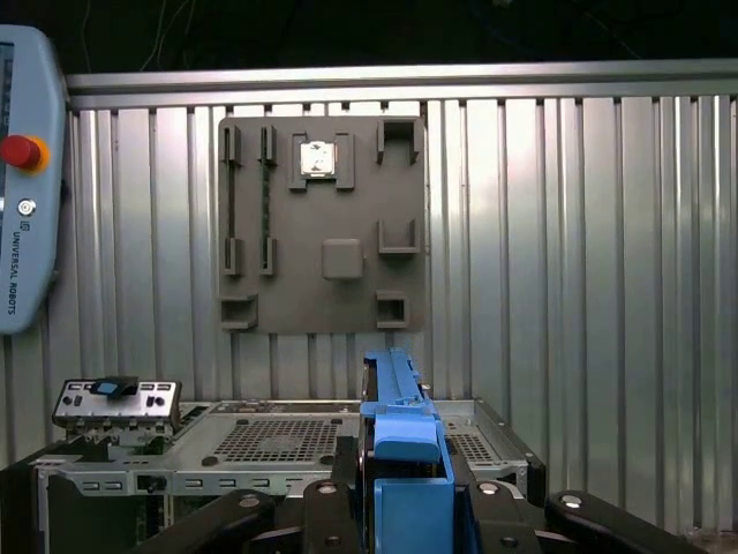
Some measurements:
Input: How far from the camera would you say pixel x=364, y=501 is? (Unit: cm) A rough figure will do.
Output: 12 centimeters
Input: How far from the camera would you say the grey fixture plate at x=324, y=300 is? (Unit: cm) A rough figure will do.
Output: 46 centimeters
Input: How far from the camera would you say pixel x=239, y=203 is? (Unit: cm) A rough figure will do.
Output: 46 centimeters
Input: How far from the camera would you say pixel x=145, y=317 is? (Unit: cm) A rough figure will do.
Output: 47 centimeters
